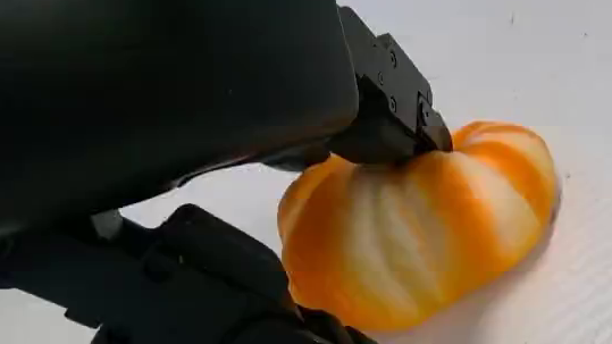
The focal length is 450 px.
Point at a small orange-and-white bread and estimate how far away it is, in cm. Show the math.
Location: (387, 245)
Edges: (406, 163), (441, 308)
Size in the image = √((441 - 406)² + (308 - 163)²) = 149 px
Physical size ≈ 5.1 cm
Distance from the camera = focal length × physical size / size in the image = 450 × 5.1 / 149 = 15.4 cm
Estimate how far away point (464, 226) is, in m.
0.14
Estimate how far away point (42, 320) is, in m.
0.30
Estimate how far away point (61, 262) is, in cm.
7.1
